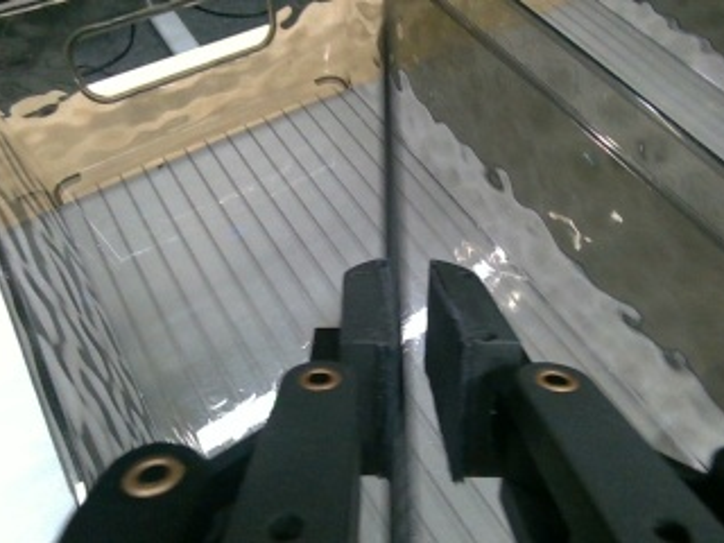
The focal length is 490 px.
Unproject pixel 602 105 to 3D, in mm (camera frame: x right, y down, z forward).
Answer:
(76, -53, 154)

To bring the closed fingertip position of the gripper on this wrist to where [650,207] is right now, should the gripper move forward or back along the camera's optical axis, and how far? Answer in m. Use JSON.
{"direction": "forward", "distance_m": 0.026}

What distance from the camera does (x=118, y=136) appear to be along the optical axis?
0.215 meters

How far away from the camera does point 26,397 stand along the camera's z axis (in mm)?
173

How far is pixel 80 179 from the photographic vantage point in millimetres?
215

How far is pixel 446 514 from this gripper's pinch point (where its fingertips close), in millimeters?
85

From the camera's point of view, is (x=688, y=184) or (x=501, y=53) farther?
(x=501, y=53)

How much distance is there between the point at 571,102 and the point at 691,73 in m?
0.182

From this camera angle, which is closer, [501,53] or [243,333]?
[501,53]

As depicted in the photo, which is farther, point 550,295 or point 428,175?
point 428,175

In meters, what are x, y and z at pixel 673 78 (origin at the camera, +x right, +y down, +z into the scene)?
(0.173, -0.108, 0.271)

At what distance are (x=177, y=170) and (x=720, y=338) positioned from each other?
0.706 ft

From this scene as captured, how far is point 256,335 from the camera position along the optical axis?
0.607ft

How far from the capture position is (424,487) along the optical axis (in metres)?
0.161

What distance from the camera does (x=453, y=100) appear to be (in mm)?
195

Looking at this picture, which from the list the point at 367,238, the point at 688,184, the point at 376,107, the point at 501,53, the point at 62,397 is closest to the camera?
the point at 62,397

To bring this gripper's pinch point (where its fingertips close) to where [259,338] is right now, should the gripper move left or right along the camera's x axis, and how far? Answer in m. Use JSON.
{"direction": "left", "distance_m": 0.049}

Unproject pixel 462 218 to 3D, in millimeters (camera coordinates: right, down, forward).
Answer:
(44, -23, 214)

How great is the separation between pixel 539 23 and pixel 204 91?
0.145 m

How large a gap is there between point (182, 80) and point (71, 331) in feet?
0.448

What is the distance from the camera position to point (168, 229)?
20.7 cm

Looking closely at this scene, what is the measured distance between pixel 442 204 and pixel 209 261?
0.336ft

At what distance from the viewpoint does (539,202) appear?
0.590ft

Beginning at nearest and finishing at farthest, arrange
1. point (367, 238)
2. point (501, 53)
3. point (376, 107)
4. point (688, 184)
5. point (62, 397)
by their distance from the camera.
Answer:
point (62, 397), point (688, 184), point (501, 53), point (367, 238), point (376, 107)

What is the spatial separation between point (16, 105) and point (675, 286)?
0.770ft

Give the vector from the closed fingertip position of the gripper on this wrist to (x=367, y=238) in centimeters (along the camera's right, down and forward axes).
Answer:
(-0.8, -2.1, 9.4)

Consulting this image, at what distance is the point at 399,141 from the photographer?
234 millimetres
